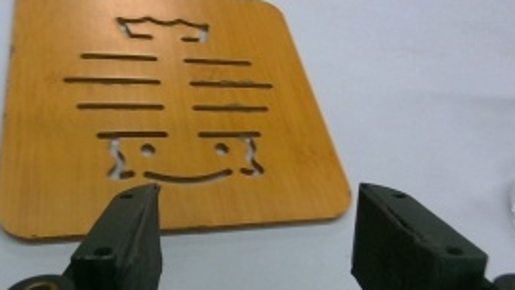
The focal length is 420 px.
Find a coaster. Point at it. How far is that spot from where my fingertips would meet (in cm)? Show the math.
Where the fingertips would meet: at (259, 213), depth ≈ 11.4 cm
Coaster: at (159, 92), depth ≈ 18.6 cm
Ahead = object depth - fingertip depth = 18.6 - 11.4 = 7.2 cm
Right of the fingertips ≈ -3.9 cm
Down from the fingertips ≈ -4.9 cm
Straight-line distance = √(ahead² + right² + down²) = √(7.2² + (-3.9)² + (-4.9)²) = 9.5 cm
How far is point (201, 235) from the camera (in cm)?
15.7
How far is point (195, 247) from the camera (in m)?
0.15
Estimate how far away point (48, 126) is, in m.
0.16
